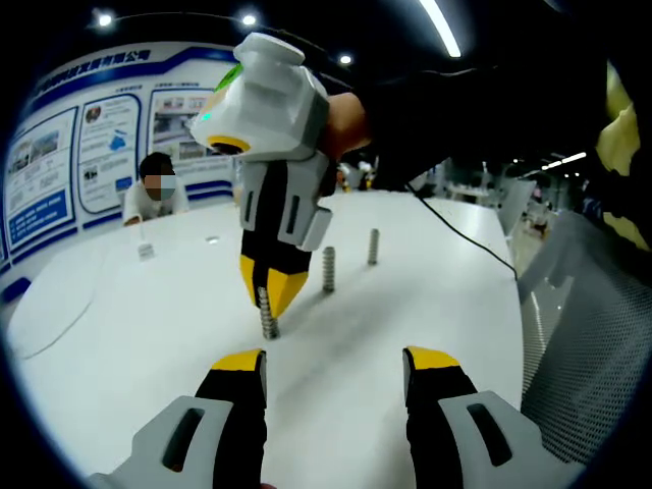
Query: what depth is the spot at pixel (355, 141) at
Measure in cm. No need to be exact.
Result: 15 centimetres
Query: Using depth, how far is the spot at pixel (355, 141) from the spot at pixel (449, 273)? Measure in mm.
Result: 275 millimetres
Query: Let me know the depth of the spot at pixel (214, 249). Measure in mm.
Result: 402 millimetres
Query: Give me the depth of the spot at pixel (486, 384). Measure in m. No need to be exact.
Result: 0.12 metres
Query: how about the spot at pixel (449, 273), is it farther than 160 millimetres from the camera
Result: yes
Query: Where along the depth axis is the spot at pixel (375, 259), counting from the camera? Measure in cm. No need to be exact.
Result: 35 centimetres
